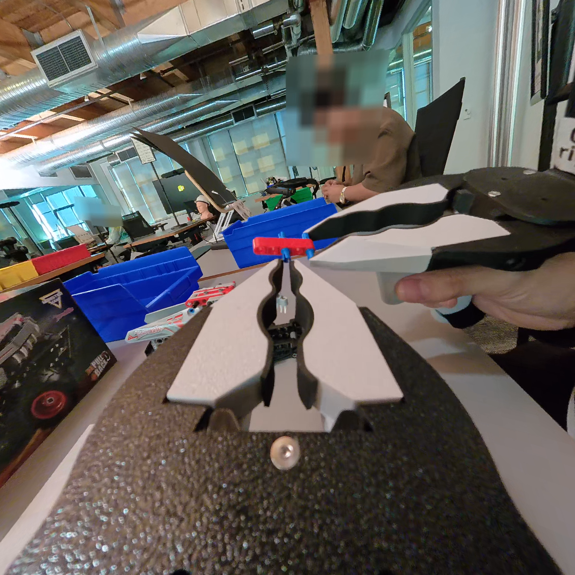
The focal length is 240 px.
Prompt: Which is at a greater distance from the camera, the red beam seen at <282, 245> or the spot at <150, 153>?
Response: The spot at <150, 153>.

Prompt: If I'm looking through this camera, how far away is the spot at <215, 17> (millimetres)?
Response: 2581 millimetres.

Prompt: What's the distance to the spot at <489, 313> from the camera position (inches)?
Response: 7.0 inches.

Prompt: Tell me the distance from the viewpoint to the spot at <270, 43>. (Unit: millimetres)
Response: 4176 millimetres.

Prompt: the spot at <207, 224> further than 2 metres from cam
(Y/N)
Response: Y.

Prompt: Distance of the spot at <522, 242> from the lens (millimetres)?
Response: 117 millimetres.

